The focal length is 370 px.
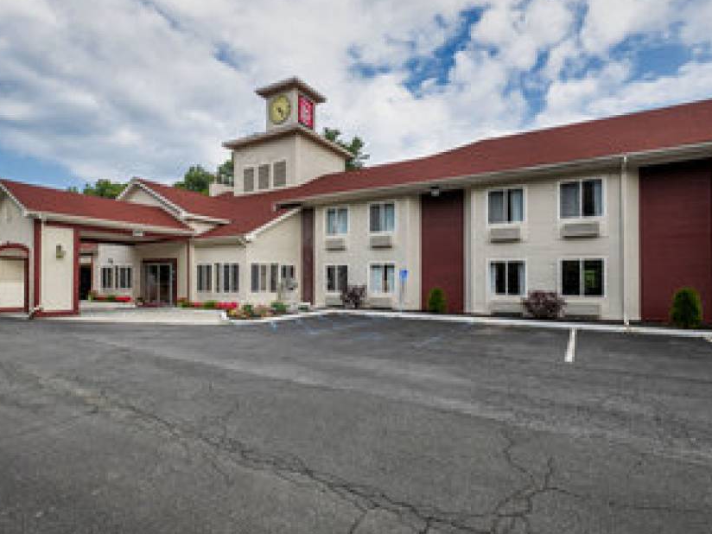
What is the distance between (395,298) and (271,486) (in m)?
15.6

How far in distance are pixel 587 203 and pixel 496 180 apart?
362cm

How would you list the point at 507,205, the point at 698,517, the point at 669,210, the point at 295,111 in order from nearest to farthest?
the point at 698,517 → the point at 669,210 → the point at 507,205 → the point at 295,111

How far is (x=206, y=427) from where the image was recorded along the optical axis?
4.57 metres

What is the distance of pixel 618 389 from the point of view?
6350mm

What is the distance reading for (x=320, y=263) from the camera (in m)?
21.2

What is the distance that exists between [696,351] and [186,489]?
1180 centimetres

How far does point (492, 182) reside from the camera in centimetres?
1685

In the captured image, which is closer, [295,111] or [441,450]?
[441,450]

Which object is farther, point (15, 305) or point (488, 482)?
point (15, 305)

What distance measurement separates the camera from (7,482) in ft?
10.7

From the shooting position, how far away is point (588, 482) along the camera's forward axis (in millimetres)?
3381

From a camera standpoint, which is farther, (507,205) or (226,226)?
(226,226)

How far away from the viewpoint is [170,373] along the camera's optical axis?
23.3ft

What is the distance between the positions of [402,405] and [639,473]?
273cm

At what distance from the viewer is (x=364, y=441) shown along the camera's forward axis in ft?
13.7

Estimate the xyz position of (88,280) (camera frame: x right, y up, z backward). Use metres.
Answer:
(-20.70, -1.03, -28.40)

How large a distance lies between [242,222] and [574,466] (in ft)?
67.4

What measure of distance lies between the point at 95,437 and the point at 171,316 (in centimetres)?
1373

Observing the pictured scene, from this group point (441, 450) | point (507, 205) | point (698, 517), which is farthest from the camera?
point (507, 205)

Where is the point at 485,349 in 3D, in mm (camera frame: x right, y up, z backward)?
(3355, -2150, -9768)

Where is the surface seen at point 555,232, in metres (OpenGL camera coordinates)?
(8.21, 1.45, -15.56)

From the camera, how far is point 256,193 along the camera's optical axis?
90.7ft
